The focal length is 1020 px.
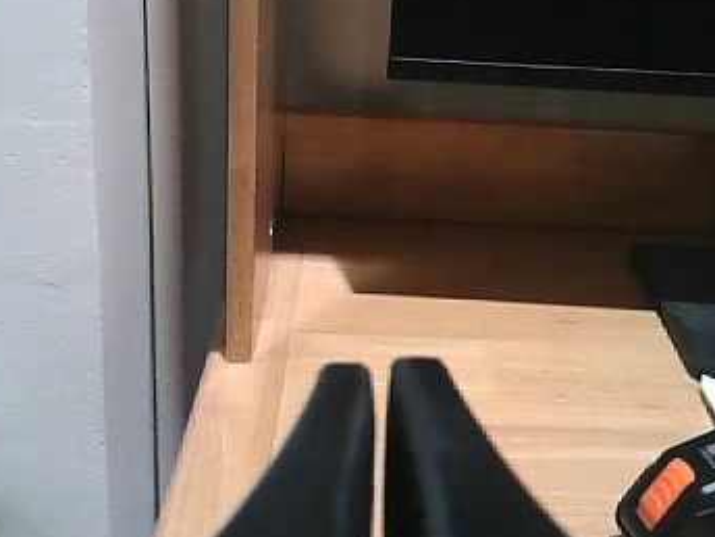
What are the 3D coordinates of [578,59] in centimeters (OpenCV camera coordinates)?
(12.2, -11.5, 55.8)

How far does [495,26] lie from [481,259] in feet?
0.707

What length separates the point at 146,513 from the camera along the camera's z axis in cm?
71.7

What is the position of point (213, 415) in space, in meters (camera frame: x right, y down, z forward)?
(-0.074, 0.075, 0.536)

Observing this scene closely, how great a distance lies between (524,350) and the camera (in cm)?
61.7

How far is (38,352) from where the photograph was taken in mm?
578

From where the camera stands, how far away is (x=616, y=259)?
0.732 m

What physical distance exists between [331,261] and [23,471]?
0.771 ft

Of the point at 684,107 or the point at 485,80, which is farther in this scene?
the point at 684,107

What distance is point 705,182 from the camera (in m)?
0.762

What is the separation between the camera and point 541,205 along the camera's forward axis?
0.774m

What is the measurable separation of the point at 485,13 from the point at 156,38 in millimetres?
207

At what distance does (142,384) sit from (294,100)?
0.247m

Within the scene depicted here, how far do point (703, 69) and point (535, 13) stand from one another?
0.099m

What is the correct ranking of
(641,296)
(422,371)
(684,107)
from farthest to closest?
(684,107) > (641,296) > (422,371)

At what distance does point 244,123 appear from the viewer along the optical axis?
52.1 centimetres

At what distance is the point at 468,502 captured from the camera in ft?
0.282

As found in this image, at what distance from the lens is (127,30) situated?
56.9cm

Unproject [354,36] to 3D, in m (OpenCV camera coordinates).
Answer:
(-0.003, -0.176, 0.767)

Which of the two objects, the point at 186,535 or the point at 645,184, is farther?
the point at 645,184

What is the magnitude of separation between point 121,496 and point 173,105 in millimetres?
248

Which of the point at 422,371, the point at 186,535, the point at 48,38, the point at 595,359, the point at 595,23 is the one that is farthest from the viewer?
the point at 595,359

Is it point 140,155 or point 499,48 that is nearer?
point 499,48
